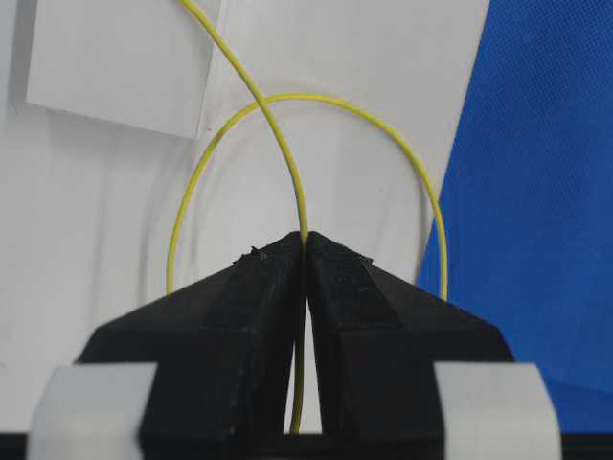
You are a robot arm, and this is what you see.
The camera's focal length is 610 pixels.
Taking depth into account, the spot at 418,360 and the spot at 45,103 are 16cm apart.
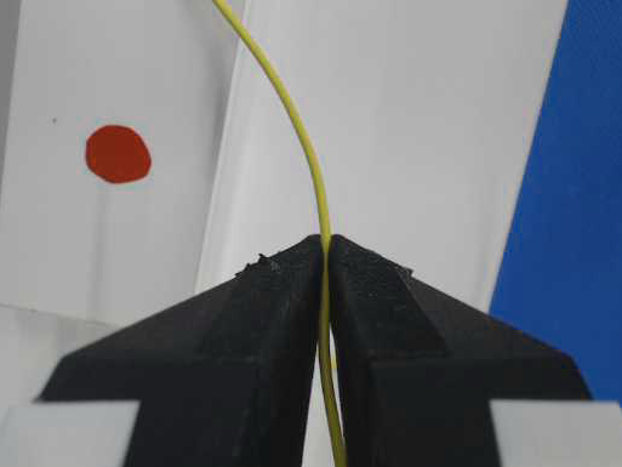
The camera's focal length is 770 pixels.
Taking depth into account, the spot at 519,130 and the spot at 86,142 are 12cm apart.
